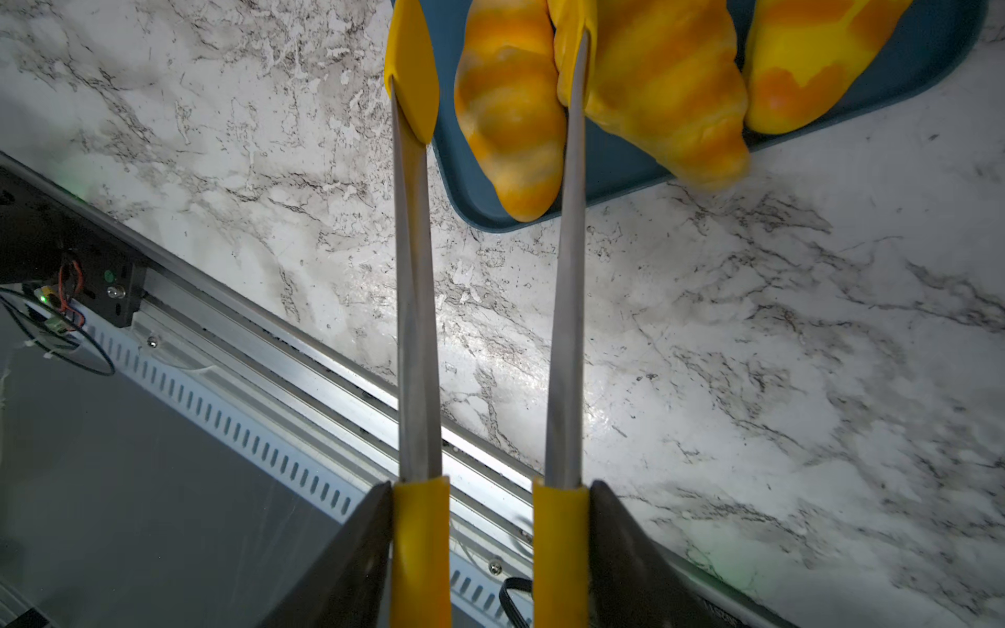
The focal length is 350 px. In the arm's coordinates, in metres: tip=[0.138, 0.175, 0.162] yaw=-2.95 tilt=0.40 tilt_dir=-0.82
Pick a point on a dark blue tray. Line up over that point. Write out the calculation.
Dark blue tray: at (895, 79)
Going straight down, the gripper lands at: (540, 355)
Offset right in the picture: about 0.176 m
Offset up in the picture: about 0.148 m
Picture right, in the arm's axes = (cos(yaw), sin(yaw)) = (cos(-2.95), sin(-2.95)) = (-0.982, -0.190)
Picture up, in the arm's axes = (-sin(yaw), cos(yaw)) = (0.190, -0.982)
Move = offset right * picture right + offset up * picture up = 0.176 * (-0.982, -0.190) + 0.148 * (0.190, -0.982) = (-0.145, -0.179) m
Goal = tip + move = (0.138, 0.175) + (-0.145, -0.179) = (-0.007, -0.004) m
Length of the move = sqrt((-0.145)^2 + (-0.179)^2) = 0.230 m
Lined up to begin with (within 0.02 m)? 0.230 >= 0.02, so no
